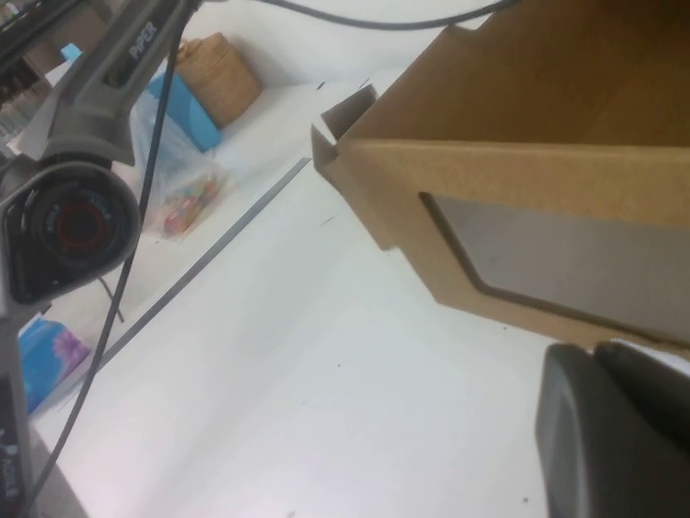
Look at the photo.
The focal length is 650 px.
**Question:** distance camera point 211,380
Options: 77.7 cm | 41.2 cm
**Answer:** 77.7 cm

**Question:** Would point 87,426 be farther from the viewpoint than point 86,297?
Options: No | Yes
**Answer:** No

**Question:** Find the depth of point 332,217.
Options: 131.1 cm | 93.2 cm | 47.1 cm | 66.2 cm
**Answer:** 93.2 cm

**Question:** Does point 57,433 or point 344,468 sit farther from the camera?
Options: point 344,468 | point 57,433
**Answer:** point 57,433

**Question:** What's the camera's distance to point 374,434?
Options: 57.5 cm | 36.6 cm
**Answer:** 57.5 cm

